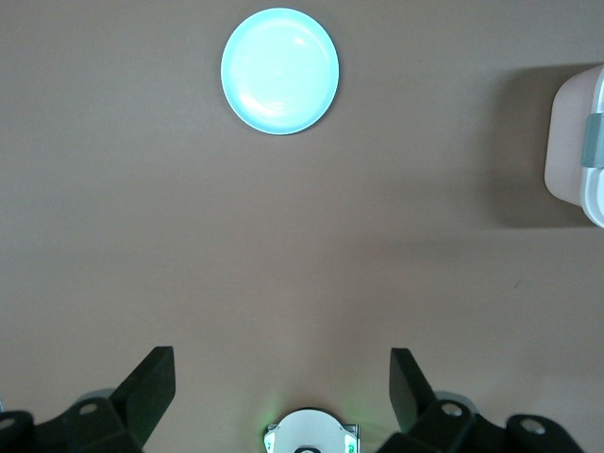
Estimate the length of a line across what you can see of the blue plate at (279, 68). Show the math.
True size ≈ 18.4 cm
Opposite edges: (221, 71), (338, 71)
Size in the image = 338 - 221 = 117 px
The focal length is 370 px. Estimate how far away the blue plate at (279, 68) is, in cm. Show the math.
Distance from the camera = focal length × true size / size in the image = 370 × 18.4 / 117 = 58.2 cm
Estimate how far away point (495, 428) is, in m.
0.104
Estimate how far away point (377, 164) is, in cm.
61.2
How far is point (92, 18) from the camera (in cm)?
57.8
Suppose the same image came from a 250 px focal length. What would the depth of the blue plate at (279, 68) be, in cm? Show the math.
Distance from the camera = focal length × true size / size in the image = 250 × 18.4 / 117 = 39.3 cm
